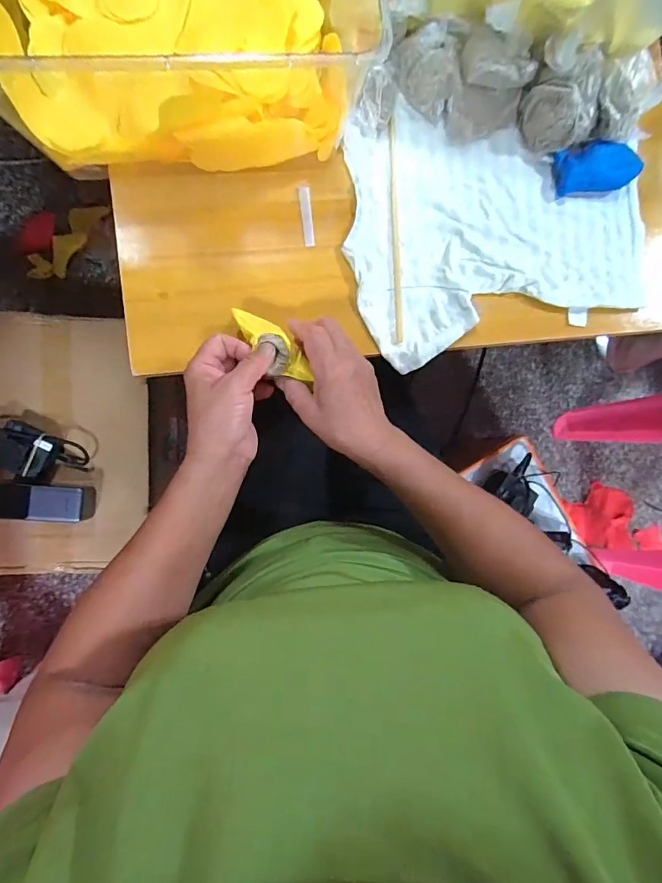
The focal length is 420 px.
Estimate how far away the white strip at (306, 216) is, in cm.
42.3
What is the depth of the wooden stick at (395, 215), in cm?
42.7
